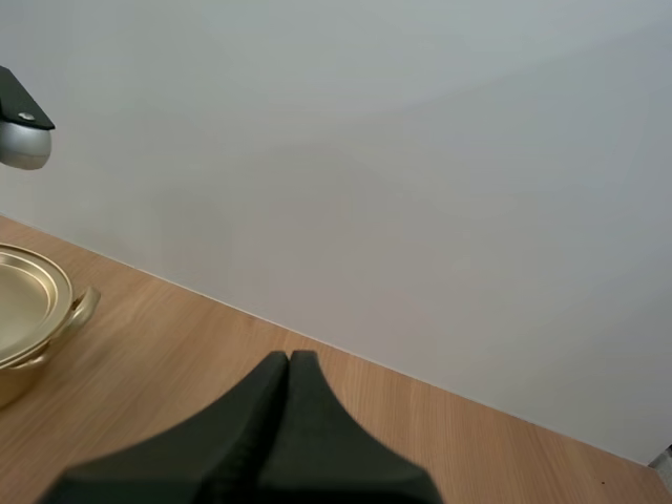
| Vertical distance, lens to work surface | 34 centimetres |
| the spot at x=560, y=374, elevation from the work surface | 9 centimetres |
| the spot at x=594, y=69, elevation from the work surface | 38 centimetres |
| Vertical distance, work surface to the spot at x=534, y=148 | 30 centimetres |
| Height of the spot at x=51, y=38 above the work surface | 24 centimetres |
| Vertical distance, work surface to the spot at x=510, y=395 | 3 centimetres |
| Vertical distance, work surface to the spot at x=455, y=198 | 23 centimetres |
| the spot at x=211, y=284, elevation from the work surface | 2 centimetres |
